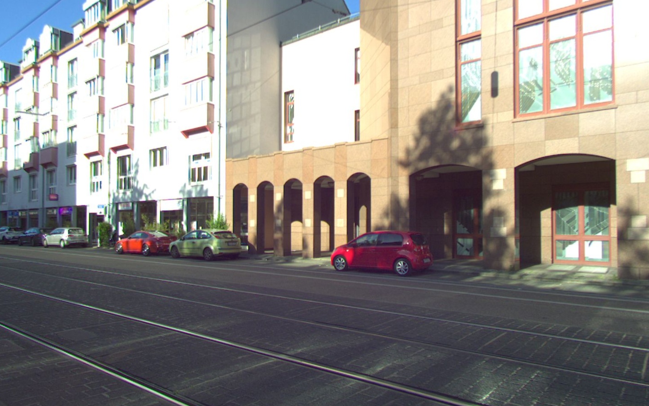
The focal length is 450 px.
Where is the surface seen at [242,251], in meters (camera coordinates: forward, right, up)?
(22.65, -4.17, -2.40)

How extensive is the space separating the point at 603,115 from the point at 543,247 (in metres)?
5.39

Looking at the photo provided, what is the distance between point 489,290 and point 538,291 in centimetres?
111

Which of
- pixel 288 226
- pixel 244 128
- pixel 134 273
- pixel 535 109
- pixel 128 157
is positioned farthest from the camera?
pixel 128 157

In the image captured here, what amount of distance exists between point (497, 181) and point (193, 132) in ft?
55.6

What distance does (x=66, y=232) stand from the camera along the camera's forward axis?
99.1 ft

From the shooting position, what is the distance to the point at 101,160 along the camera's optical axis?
105ft

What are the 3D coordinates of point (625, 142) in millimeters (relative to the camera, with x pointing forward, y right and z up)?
(13502, 8447, 1658)

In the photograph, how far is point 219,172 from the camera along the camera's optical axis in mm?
24005

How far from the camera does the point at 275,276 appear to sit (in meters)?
11.9

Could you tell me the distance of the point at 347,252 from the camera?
52.5ft

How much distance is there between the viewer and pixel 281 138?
1074 inches

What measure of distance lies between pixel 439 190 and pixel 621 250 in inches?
295

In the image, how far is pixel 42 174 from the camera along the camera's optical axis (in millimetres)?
38855

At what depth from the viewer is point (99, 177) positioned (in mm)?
32765

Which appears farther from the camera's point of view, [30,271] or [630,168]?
[630,168]

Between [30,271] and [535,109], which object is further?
[535,109]

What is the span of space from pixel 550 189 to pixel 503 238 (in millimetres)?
3573

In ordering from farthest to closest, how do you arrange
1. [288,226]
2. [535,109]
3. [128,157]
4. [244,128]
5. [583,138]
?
[128,157]
[244,128]
[288,226]
[535,109]
[583,138]

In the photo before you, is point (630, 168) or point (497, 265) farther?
point (497, 265)

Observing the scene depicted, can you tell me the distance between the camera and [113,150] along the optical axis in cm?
3107

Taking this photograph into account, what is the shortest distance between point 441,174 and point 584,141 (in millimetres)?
6370

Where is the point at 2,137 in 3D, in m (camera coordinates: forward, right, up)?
(44.26, -33.30, 6.61)
